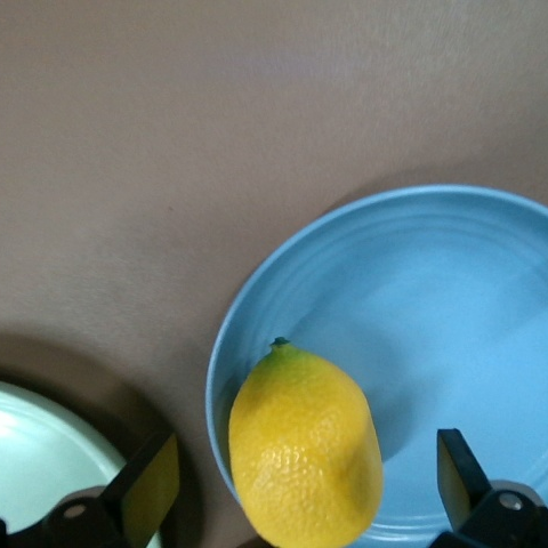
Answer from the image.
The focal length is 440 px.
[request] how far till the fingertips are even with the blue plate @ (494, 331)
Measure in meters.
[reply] 0.040 m
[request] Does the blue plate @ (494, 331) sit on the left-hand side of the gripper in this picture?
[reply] nope
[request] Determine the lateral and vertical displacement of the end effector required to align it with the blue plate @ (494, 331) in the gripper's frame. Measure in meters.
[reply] 0.083 m right, 0.030 m up
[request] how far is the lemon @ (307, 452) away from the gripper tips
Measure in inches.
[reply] 0.3 in
